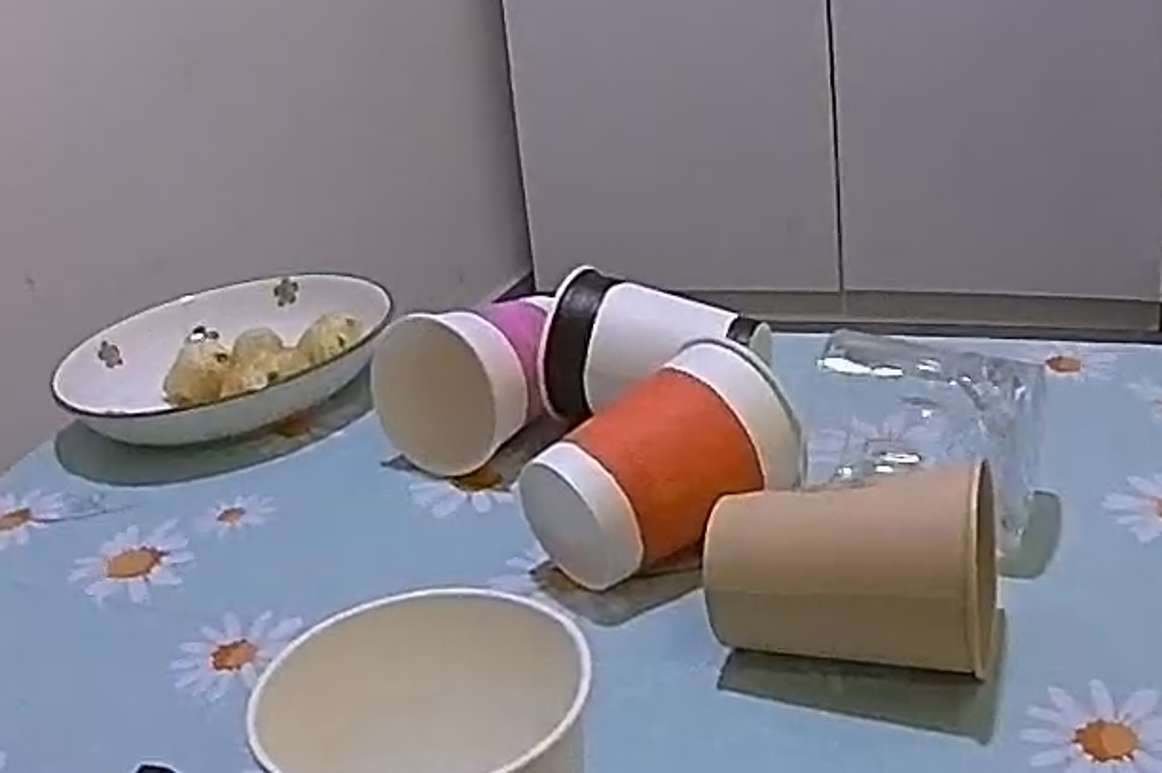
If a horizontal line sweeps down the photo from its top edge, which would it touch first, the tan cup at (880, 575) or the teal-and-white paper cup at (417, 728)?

the tan cup

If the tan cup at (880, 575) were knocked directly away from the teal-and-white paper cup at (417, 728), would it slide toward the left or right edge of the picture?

right

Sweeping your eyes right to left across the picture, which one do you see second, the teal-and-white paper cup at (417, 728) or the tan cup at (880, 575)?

the teal-and-white paper cup

